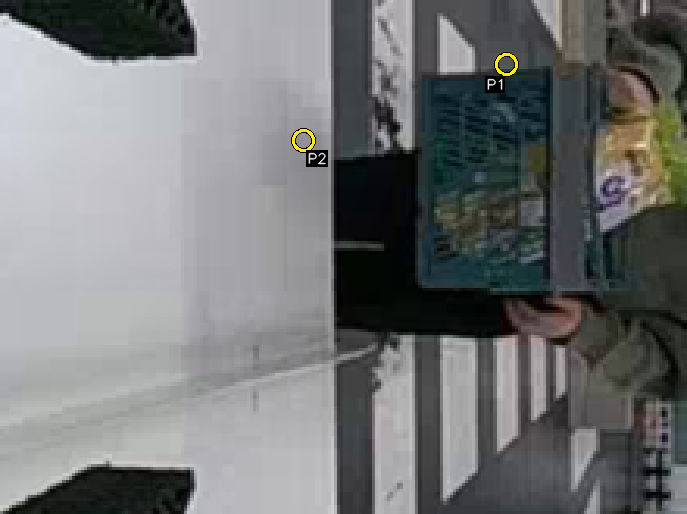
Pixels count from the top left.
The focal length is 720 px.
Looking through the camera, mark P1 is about 4389 mm away.
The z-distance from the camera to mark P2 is 711 mm.
